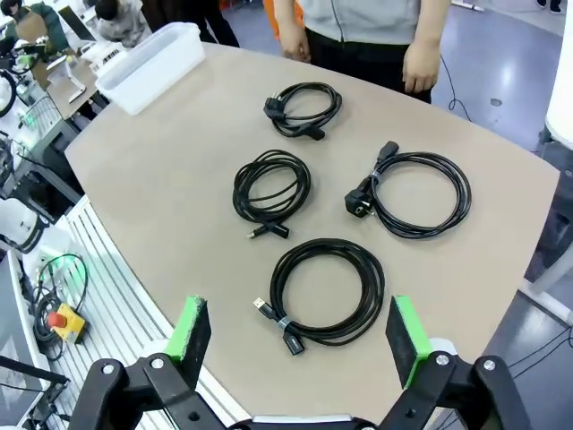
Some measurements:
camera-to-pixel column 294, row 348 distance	40.1 centimeters
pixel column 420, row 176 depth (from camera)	49.0 centimeters
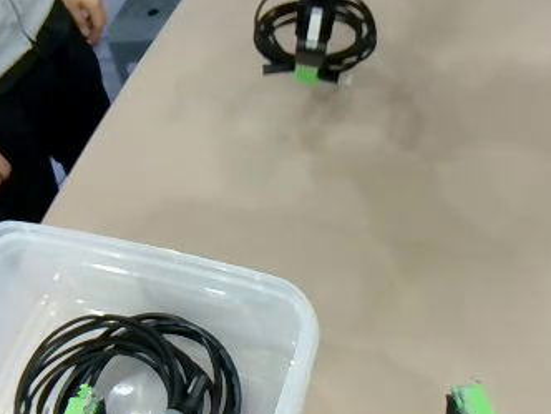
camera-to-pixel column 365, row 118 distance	65.3 centimeters
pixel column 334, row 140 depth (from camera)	64.4 centimeters
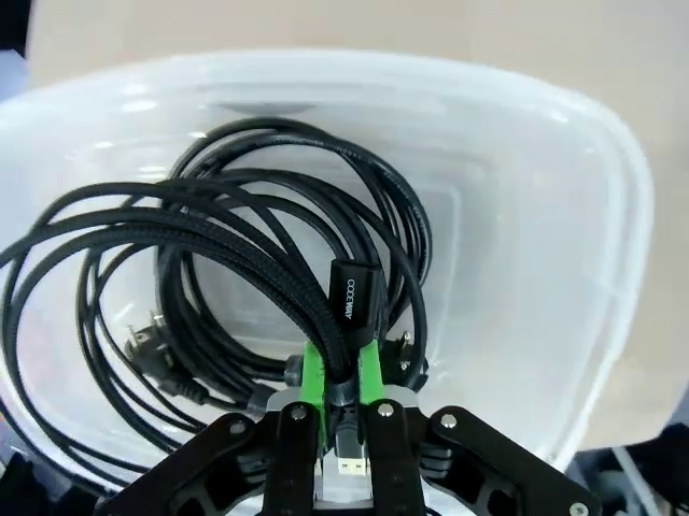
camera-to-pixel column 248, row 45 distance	20.1 centimeters
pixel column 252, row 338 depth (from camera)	25.3 centimeters
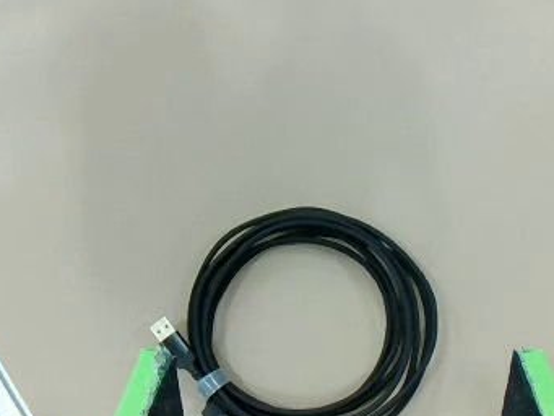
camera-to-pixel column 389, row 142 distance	40.9 centimeters
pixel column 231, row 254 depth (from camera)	38.3 centimeters
